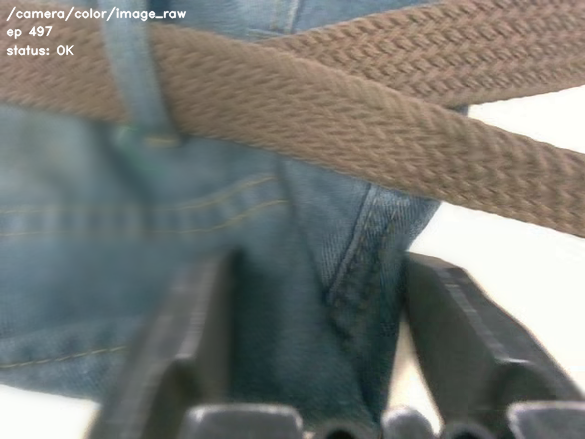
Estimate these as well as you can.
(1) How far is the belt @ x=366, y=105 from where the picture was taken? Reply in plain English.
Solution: It's 90 mm away.
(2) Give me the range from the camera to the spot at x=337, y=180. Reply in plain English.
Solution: Close to 98 mm.
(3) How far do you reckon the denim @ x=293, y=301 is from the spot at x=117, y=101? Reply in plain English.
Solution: ~82 mm
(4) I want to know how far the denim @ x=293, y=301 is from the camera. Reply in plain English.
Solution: It's about 93 mm away.
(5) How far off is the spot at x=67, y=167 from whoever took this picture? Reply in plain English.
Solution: 99 mm from the camera.
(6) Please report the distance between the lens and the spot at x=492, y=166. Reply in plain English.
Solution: 84 mm or so.
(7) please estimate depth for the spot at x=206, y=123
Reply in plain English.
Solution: Close to 101 mm.
